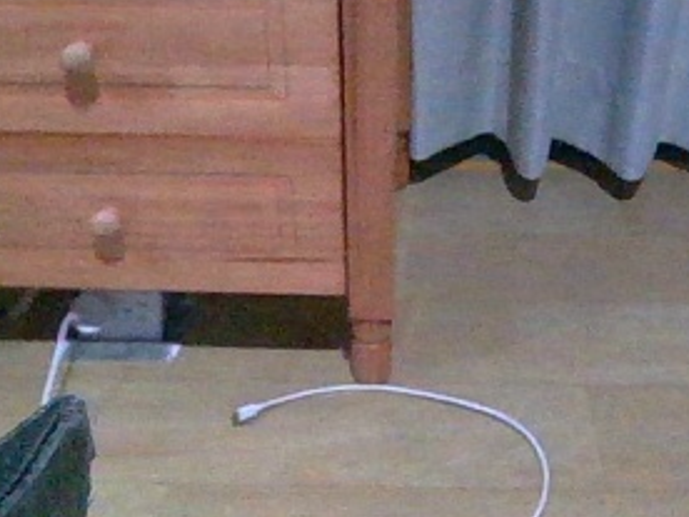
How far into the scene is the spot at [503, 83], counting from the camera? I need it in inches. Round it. Looks like 43 inches.
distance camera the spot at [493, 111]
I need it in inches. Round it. That's 44 inches.
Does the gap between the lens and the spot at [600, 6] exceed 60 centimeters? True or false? true
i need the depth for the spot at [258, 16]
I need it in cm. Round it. Around 71 centimeters.
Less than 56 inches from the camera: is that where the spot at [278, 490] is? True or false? true
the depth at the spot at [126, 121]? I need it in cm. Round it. 77 centimeters from the camera.
